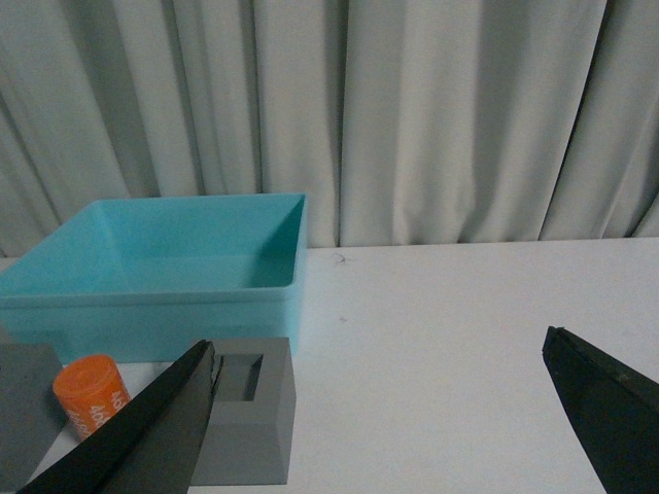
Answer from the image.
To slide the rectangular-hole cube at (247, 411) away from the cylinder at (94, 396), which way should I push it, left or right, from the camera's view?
Right
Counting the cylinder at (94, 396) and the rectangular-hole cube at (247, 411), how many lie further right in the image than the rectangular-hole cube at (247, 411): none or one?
None
